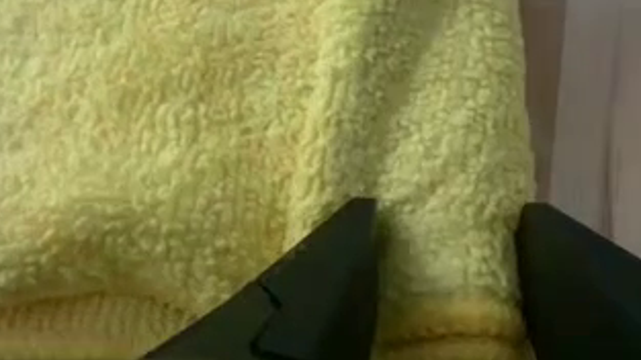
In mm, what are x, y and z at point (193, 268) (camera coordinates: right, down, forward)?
(-19, 13, 106)

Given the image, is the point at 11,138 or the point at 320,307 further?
the point at 11,138

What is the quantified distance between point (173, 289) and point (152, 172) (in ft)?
0.06

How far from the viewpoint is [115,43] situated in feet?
0.40

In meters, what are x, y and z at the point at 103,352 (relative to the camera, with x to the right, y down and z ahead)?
(-0.033, 0.026, 0.110)

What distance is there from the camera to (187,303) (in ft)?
0.35

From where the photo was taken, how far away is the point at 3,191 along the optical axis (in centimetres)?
11.1

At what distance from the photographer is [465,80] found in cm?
10.7

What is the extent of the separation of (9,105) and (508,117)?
0.09 meters

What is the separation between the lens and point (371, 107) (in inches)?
4.22

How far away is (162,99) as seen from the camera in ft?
0.39

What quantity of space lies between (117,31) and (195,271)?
4.9cm

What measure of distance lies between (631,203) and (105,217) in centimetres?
9.1

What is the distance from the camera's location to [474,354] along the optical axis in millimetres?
93

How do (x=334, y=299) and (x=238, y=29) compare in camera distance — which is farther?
(x=238, y=29)

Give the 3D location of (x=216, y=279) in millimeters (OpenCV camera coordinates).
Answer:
(-16, 15, 105)

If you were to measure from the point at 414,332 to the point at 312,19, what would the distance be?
5.9 cm

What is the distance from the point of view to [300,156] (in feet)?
0.36

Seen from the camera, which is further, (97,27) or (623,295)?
(97,27)

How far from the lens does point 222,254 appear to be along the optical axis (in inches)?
4.17
